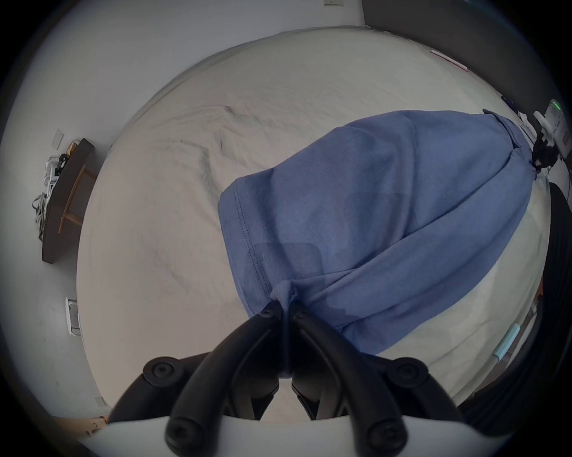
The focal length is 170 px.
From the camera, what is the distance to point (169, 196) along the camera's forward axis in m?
0.19

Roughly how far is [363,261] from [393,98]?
0.24m

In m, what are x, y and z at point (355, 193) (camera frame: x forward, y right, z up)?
(0.120, 0.053, 0.027)

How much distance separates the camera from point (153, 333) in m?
0.13

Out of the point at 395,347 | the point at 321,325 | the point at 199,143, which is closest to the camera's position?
the point at 321,325

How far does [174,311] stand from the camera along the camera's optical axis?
5.31 inches

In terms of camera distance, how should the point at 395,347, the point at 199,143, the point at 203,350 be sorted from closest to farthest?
the point at 395,347
the point at 203,350
the point at 199,143

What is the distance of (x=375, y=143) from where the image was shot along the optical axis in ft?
0.42

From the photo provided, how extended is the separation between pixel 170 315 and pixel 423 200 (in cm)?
26.2

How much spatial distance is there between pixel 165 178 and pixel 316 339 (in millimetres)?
271

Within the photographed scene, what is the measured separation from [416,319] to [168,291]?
0.23 meters

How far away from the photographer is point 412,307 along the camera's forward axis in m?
0.09

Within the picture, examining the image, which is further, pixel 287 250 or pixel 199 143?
pixel 199 143

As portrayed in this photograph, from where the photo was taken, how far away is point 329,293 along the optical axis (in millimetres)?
105

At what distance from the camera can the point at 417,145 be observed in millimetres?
122

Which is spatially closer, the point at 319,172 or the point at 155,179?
the point at 319,172

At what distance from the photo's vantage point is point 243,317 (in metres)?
0.12

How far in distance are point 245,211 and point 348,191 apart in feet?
0.27

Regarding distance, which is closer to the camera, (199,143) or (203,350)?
(203,350)

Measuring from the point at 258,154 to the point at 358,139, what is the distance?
10.3cm

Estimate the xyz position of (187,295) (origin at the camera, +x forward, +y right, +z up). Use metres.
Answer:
(0.137, -0.095, -0.064)

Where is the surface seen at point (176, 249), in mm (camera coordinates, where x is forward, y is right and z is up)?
(156, -117, -22)

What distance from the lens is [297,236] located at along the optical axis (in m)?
0.13
